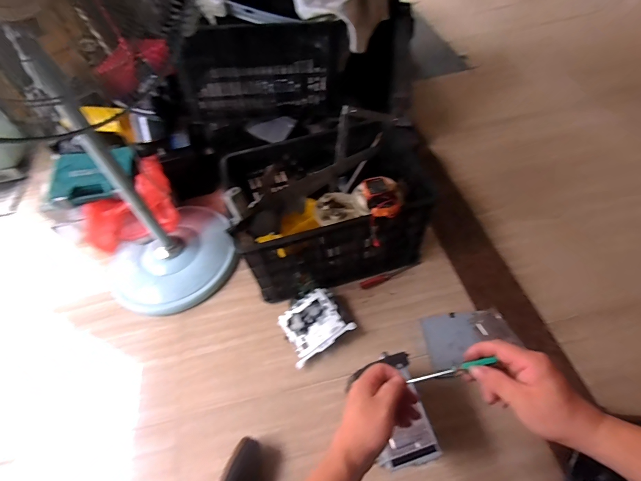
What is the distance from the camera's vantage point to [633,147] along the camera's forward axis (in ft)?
3.87

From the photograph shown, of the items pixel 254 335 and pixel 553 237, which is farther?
pixel 553 237

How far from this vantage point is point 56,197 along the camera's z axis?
1.08m

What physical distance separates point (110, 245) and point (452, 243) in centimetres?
110.7

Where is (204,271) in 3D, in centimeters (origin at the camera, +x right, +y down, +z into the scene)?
(-36.0, 9.7, 105.2)

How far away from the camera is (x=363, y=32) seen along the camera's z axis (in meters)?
1.09

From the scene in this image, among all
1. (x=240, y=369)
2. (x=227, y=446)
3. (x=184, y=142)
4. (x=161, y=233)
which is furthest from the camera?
(x=184, y=142)

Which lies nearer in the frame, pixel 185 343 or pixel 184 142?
pixel 185 343

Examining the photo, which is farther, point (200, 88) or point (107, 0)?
point (107, 0)

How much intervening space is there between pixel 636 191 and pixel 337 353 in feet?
4.04

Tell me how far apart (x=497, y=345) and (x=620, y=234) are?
1.24 m

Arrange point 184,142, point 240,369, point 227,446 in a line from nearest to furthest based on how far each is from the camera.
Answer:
point 227,446 < point 240,369 < point 184,142

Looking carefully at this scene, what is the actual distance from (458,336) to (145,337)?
0.84m

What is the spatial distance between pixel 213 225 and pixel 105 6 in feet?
2.88

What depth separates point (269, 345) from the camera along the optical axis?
34.92 inches

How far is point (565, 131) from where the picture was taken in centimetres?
126.4

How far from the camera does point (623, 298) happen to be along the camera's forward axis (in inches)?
43.88

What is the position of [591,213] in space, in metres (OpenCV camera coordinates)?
(1.023, -0.103, 1.277)

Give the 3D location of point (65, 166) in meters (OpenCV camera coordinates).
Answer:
(-0.858, -0.248, 1.137)

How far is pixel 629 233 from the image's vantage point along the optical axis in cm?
121.3

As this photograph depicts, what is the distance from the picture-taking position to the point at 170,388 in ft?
2.78

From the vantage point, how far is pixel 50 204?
1078mm

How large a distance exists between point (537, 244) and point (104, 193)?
1.47m
